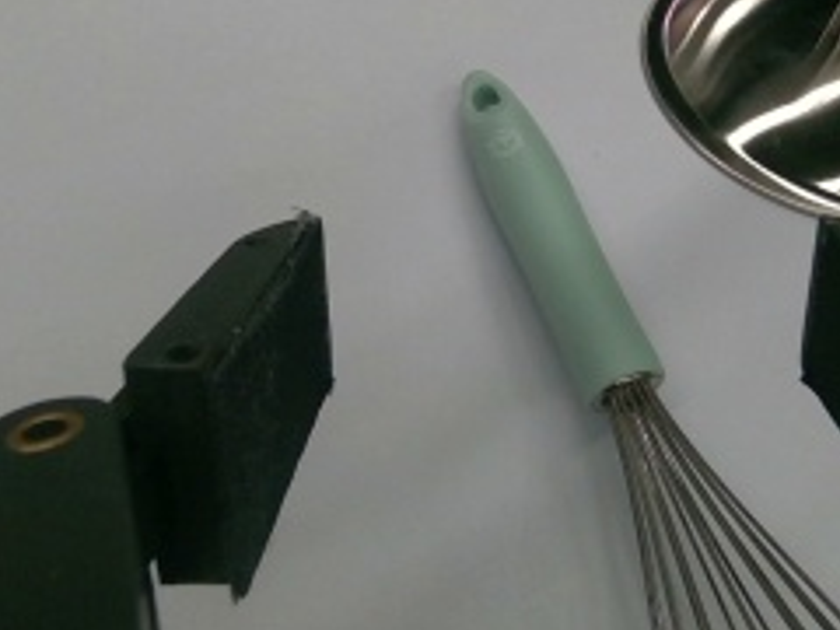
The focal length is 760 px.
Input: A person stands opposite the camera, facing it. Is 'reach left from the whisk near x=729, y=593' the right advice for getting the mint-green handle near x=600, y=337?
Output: No
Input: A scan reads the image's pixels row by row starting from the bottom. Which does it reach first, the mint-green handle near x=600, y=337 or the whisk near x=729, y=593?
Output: The whisk
